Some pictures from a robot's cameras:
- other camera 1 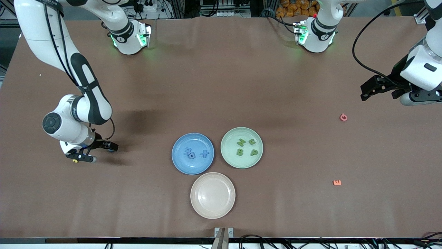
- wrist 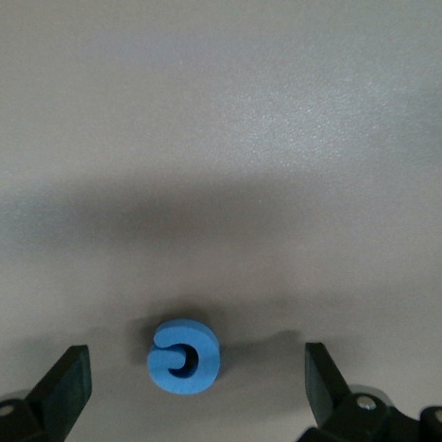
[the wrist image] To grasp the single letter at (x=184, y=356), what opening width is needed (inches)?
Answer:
About 1.2 inches.
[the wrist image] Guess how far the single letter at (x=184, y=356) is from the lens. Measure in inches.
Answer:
About 6.2 inches.
